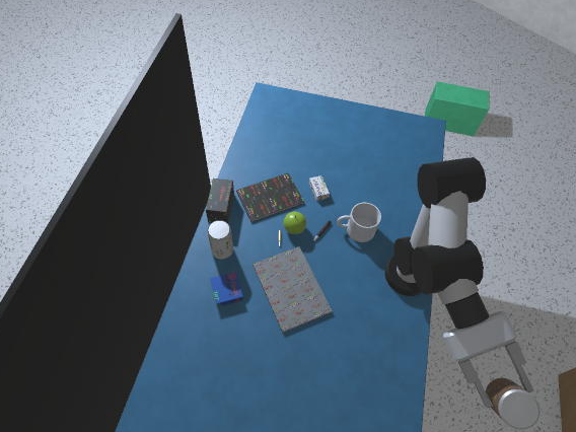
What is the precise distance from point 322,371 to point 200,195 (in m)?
1.347

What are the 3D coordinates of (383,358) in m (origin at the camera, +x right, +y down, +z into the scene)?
(0.258, 0.385, 1.227)

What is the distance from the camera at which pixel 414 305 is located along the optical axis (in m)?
1.311

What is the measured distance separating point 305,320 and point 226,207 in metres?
0.410

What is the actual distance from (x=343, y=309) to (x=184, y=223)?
1108mm

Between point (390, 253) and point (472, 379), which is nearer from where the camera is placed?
point (472, 379)

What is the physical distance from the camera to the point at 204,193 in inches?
93.92

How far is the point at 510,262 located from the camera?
2.371 meters

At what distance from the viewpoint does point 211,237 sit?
4.148 feet

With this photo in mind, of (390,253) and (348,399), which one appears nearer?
(348,399)

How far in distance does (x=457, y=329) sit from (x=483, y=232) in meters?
1.665

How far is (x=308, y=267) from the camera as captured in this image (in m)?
1.349

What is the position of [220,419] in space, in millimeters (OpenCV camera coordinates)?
(-168, 507, 1128)

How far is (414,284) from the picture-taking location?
130.9cm

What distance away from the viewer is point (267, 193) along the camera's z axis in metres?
1.486

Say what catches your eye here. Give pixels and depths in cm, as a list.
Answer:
- mug [363,218]: 145.7 cm
- can [513,404]: 87.0 cm
- box [220,200]: 138.6 cm

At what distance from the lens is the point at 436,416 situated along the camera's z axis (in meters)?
1.954

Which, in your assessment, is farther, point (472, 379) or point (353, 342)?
point (353, 342)
